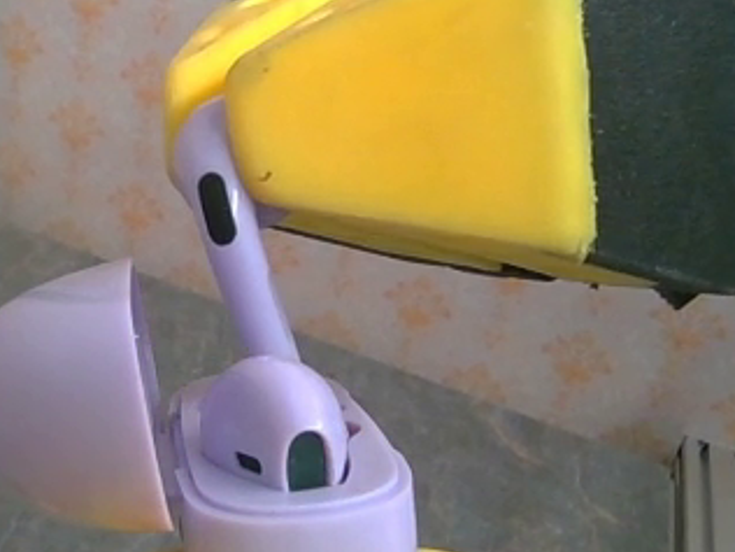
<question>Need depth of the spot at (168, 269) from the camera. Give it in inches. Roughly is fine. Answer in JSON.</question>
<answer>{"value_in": 34}</answer>
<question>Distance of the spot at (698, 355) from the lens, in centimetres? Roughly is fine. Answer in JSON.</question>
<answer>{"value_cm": 75}</answer>
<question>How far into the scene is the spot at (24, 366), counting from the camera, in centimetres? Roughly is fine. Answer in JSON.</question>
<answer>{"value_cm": 8}</answer>
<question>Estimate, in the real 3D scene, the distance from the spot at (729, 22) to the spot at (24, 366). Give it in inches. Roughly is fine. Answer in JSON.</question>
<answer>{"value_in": 4}</answer>
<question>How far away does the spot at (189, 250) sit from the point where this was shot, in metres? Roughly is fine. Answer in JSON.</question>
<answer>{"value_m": 0.86}</answer>
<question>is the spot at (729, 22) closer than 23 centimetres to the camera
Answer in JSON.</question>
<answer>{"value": true}</answer>
